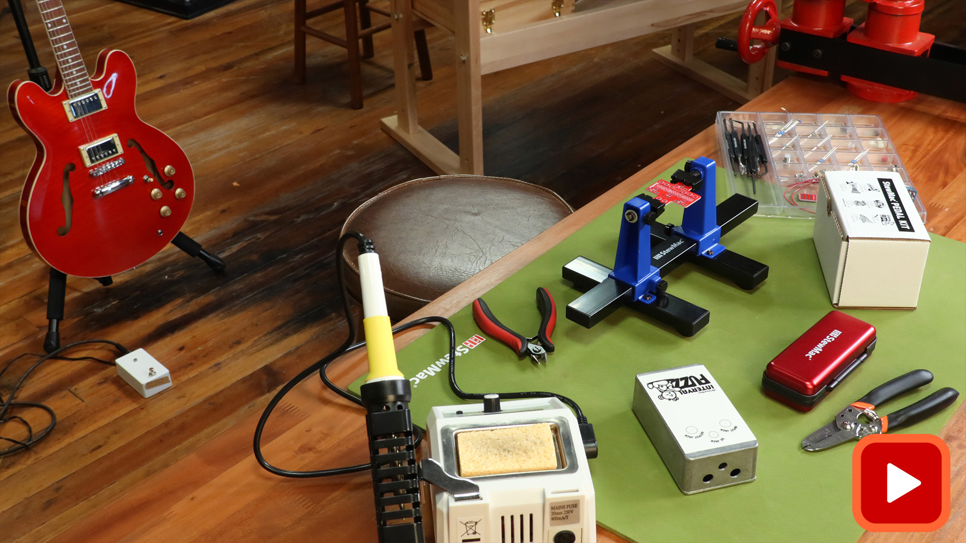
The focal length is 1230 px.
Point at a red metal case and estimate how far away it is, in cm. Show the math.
Position in the image: (818, 360)
Edge pixels: (771, 396), (868, 323)
Span in the image = √((868 − 771)² + (396 − 323)²) = 121 px
Real span ≈ 11.8 cm
Depth = focal length × real span ÷ span in the image = 1230 × 11.8 ÷ 121 = 120.0 cm
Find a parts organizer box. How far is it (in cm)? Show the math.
Position in the image: (809, 158)
Edge pixels: (721, 161), (894, 152)
Span in the image = √((894 − 721)² + (161 − 152)²) = 173 px
Real span ≈ 22.1 cm
Depth = focal length × real span ÷ span in the image = 1230 × 22.1 ÷ 173 = 157.1 cm
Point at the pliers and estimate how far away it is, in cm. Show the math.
Position in the image: (887, 421)
Edge pixels: (802, 444), (953, 388)
Span in the image = √((953 − 802)² + (444 − 388)²) = 161 px
Real span ≈ 15.1 cm
Depth = focal length × real span ÷ span in the image = 1230 × 15.1 ÷ 161 = 115.4 cm
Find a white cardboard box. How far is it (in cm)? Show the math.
Position in the image: (869, 240)
Edge pixels: (850, 170), (889, 308)
Span in the image = √((889 − 850)² + (308 − 170)²) = 143 px
Real span ≈ 14.9 cm
Depth = focal length × real span ÷ span in the image = 1230 × 14.9 ÷ 143 = 128.2 cm
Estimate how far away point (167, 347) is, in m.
2.272
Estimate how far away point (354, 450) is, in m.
1.174
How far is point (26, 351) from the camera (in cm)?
226.6
